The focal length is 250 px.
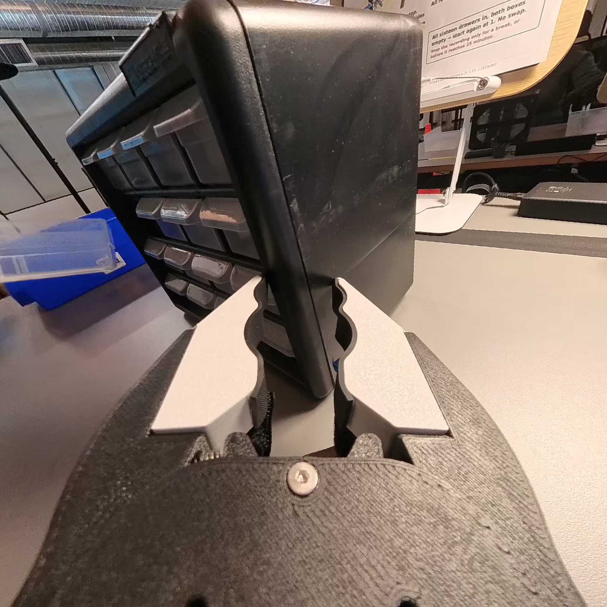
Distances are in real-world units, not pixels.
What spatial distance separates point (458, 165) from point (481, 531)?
1.640 ft

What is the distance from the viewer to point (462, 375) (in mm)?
192

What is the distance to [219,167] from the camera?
0.128 m

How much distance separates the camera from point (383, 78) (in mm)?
139

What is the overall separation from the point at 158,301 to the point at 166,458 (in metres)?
0.396

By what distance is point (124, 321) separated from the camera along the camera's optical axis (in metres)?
0.371

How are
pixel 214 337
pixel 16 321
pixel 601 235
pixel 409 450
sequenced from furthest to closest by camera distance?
pixel 16 321
pixel 601 235
pixel 214 337
pixel 409 450

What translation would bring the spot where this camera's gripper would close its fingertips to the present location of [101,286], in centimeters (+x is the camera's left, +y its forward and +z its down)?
(39.6, 34.7, -1.8)

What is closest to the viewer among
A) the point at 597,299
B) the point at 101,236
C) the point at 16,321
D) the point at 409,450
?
the point at 409,450

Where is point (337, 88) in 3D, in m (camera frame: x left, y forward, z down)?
(-0.016, 0.117, -0.098)

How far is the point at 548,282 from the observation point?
0.815 feet

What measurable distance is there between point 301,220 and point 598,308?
10.49 inches

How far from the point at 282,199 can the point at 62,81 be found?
25.668 feet

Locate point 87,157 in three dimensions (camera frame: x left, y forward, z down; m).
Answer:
(0.187, 0.220, -0.126)

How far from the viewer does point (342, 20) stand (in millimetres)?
111

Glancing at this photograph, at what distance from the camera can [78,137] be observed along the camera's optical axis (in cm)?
21.0

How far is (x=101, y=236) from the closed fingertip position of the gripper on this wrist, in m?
0.139

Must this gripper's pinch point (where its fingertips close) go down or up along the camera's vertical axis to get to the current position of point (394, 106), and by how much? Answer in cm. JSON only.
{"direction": "up", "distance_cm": 10.4}

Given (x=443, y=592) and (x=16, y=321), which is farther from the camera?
(x=16, y=321)

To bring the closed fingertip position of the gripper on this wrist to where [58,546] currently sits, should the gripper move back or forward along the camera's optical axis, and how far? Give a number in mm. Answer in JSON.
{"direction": "back", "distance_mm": 109}

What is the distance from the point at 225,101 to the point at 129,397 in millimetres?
99

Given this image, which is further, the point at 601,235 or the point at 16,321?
the point at 16,321

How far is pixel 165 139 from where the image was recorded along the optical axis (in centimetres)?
14.3

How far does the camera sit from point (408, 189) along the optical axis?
0.199m

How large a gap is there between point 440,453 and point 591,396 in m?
0.184

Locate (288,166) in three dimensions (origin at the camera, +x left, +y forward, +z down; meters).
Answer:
(0.006, 0.108, -0.058)

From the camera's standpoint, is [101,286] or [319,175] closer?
[319,175]
